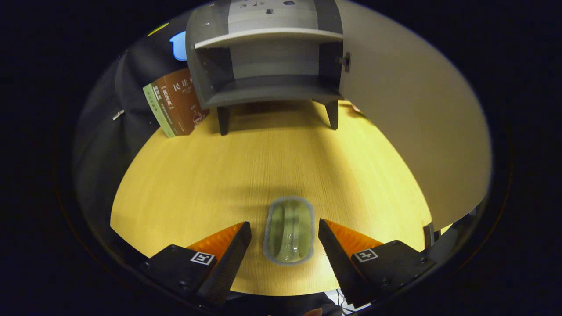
> Where along the depth axis is the worktop at pixel (272, 163), counting from the camera?
Approximately 30.8 cm.
> What's the distance from my viewpoint to point (214, 242)?
Looks like 9.5 cm.
> The cabinet at pixel (267, 57) is how far from the camera?
The depth is 40.1 cm.
> Point (297, 73) is less than 90 cm from camera, true?
Yes.
> Calculate the distance from the cabinet at pixel (267, 57) to point (170, 153).
That's roughly 52.4 cm.
> Can you estimate how far the worktop at pixel (272, 163) is from point (240, 109)?
approx 32.8 cm
> Between point (297, 73) and point (199, 215), what's the distance?
Somewhere around 61.0 cm.
